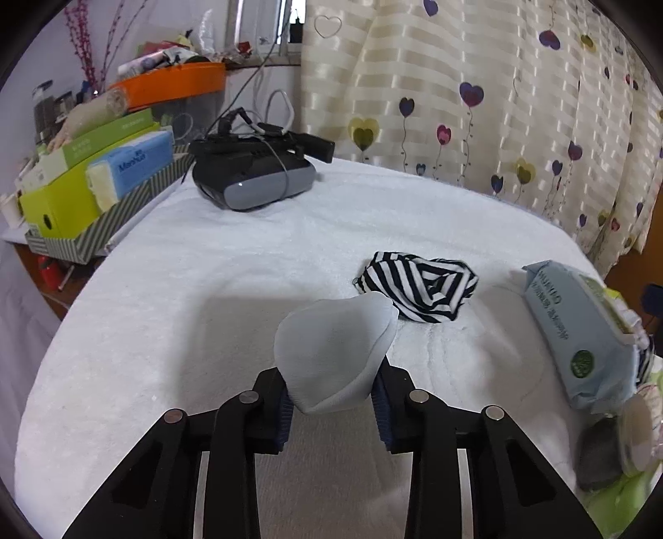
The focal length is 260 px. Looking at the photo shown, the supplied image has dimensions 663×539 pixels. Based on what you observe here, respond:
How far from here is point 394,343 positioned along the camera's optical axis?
0.162m

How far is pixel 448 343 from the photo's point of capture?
166 millimetres

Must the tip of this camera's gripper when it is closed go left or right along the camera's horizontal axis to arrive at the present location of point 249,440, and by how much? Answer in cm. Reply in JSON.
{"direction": "left", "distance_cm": 2.4}

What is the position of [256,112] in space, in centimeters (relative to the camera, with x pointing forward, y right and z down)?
(51.0, -18.2, -41.7)

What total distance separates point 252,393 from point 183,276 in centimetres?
14.6

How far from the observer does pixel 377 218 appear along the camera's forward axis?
0.276 meters

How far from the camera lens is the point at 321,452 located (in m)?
0.110

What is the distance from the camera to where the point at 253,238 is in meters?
0.226

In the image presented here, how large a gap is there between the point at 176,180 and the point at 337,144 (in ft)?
1.044

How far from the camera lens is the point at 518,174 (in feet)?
1.712

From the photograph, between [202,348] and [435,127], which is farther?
[435,127]

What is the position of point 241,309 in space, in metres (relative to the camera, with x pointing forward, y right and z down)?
(0.169, -0.062, 0.019)

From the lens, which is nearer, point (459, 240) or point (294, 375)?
point (294, 375)

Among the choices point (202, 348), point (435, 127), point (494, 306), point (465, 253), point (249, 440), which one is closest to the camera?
point (249, 440)

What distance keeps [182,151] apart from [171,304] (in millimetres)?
380

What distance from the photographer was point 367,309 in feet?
0.344

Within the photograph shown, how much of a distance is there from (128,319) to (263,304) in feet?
0.358

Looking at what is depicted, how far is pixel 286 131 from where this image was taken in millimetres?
280

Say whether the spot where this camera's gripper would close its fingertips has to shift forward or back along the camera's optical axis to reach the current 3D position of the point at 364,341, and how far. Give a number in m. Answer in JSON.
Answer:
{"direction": "back", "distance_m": 0.032}

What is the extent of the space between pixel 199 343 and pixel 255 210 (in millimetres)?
163

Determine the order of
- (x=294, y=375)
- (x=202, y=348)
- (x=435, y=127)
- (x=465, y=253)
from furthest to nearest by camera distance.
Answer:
(x=435, y=127)
(x=465, y=253)
(x=202, y=348)
(x=294, y=375)

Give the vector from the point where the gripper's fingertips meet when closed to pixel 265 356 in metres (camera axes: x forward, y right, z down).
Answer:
(0.016, -0.039, 0.010)

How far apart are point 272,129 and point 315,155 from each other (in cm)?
7.4

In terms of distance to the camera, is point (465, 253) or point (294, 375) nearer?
point (294, 375)

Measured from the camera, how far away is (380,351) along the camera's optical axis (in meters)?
0.098

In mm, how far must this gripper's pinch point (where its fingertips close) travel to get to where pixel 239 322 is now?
68

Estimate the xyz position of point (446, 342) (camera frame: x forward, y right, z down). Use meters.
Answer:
(0.167, 0.083, 0.043)
